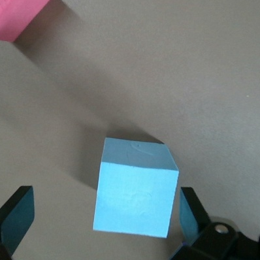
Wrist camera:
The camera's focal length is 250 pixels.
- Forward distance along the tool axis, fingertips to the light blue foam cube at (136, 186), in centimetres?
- That'd be 3.0 centimetres.
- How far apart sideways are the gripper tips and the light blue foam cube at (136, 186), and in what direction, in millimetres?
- Estimate: 21 millimetres right.
